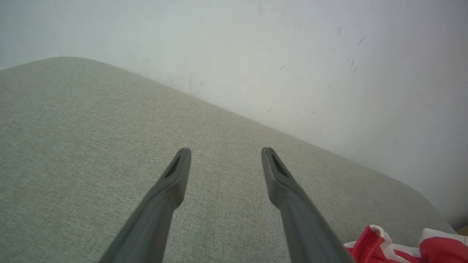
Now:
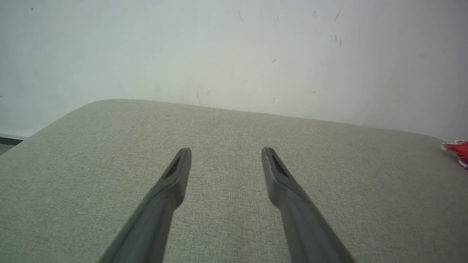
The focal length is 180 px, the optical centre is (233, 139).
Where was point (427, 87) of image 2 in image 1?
[422, 138]
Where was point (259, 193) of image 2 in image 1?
[229, 230]
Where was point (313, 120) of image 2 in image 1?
[306, 145]
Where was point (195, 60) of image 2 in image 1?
[197, 42]
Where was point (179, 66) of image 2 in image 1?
[177, 43]
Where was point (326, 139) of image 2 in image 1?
[316, 172]
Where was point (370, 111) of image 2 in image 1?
[361, 146]
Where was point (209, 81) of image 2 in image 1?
[207, 70]
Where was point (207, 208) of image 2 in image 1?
hidden
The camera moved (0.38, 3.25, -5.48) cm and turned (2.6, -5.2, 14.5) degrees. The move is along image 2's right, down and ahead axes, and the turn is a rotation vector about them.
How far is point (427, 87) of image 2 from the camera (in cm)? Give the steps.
Same point in image 1: (422, 138)
Lens distortion: too large to triangulate
Depth ≈ 55.9 cm
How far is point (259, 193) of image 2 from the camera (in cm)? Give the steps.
Same point in image 1: (229, 230)
Lens distortion: small
Corrected for the turn = (229, 230) rotated by (-2.6, 5.2, -14.5) degrees = (270, 237)
Disparity in y = 237 - 193 = 44 px
Pixels from centre = 237 - 139 = 98 px
Depth = (focal length × move down - pixels from centre × move ahead) / disparity = (180 × 3.25 - 98 × (-5.48)) / 44 = (585 - (-537.04)) / 44 = 1122.04 / 44 = 25.5 cm
